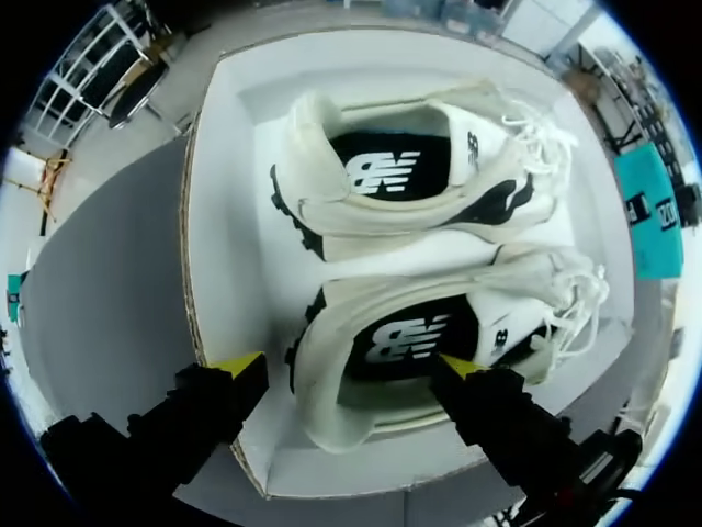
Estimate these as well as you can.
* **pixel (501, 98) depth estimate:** 94 millimetres
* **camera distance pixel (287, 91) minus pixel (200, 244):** 59 millimetres
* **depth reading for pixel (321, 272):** 182 millimetres
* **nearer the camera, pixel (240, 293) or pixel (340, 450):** pixel (340, 450)
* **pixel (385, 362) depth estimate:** 141 millimetres
